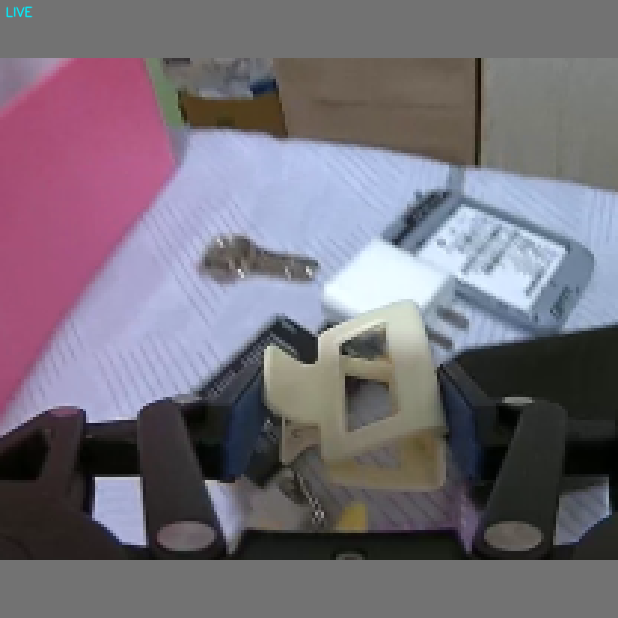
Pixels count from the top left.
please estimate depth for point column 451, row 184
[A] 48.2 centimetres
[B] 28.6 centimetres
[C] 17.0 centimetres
B
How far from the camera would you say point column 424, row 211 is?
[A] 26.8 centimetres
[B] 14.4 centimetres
A
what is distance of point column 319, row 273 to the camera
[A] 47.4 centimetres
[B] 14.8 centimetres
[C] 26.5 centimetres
C
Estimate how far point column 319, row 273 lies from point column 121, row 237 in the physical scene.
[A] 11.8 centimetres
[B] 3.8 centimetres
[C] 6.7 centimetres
A
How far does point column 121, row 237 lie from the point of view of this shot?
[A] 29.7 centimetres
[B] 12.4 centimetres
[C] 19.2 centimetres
A
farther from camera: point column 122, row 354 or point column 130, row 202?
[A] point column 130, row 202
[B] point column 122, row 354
A
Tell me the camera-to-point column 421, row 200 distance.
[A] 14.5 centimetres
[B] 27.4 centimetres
B
